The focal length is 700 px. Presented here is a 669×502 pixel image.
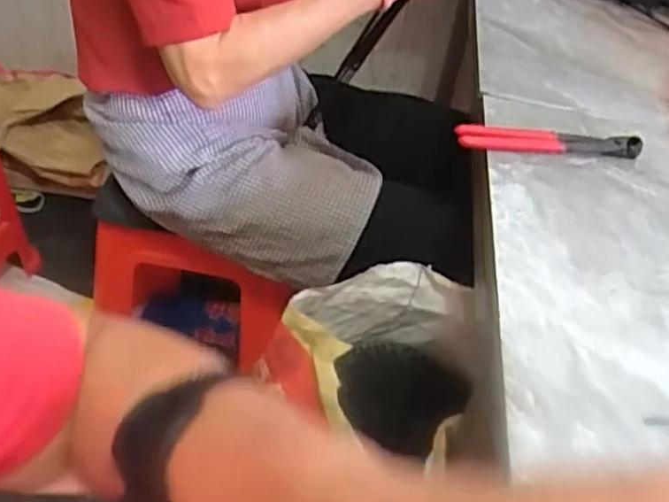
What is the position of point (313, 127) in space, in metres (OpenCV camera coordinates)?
(-0.031, -0.185, 1.044)

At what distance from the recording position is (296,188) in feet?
2.974

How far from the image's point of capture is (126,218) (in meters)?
1.032

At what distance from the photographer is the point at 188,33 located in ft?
2.534

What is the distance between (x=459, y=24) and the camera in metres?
1.379

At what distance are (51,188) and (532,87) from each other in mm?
1322

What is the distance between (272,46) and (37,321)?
55.8 cm

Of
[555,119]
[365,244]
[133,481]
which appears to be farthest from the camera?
[365,244]

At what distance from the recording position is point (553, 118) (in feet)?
2.833

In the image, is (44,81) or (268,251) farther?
(44,81)

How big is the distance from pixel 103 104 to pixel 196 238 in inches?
8.65

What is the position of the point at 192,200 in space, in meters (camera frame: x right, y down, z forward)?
(-0.187, -0.067, 0.916)

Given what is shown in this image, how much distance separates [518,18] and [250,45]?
0.500m

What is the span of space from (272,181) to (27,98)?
1105mm

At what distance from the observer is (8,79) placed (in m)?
1.725

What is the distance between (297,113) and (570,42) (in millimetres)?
429

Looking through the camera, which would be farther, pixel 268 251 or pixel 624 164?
pixel 268 251

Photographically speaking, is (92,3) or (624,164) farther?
(92,3)

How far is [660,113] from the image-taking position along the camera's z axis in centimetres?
89.4

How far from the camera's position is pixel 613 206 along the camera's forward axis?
73.3 centimetres

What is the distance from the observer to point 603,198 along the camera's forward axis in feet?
2.425

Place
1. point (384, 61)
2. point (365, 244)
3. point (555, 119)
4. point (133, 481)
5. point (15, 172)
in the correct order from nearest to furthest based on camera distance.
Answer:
point (133, 481) → point (555, 119) → point (365, 244) → point (384, 61) → point (15, 172)

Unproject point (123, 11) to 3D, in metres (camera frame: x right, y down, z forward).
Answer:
(-0.248, -0.282, 0.809)
